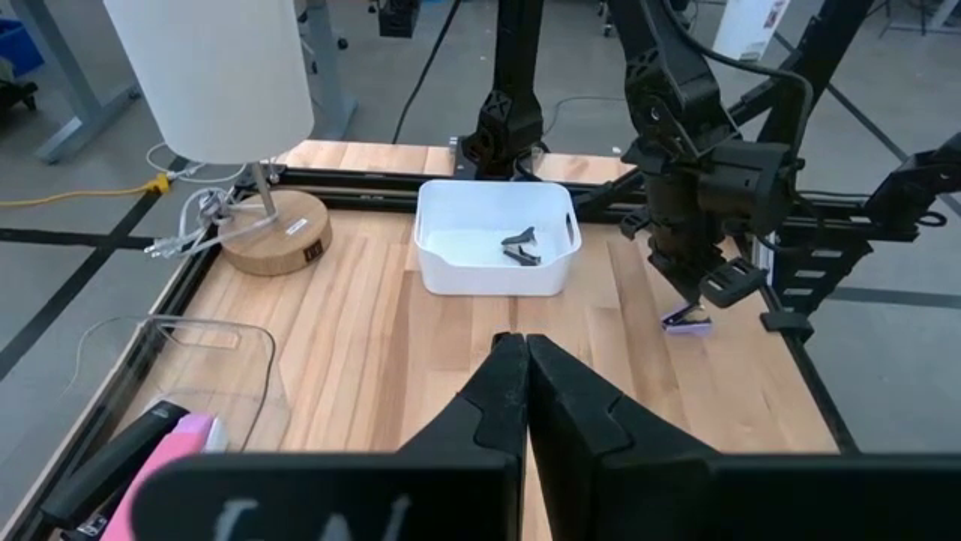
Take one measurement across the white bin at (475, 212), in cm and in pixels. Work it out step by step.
Actual size ≈ 15.3 cm
Opposite edges: (497, 182), (497, 295)
Size in the image = 295 - 182 = 113 px
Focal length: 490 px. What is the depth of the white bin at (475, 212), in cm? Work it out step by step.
Distance = focal length · actual size / size in the image = 490 · 15.3 / 113 = 66.3 cm
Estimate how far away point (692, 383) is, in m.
0.538
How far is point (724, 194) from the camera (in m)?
0.428
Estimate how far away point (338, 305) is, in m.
0.590
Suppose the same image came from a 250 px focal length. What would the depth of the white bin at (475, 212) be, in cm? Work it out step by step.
Distance = focal length · actual size / size in the image = 250 · 15.3 / 113 = 33.8 cm
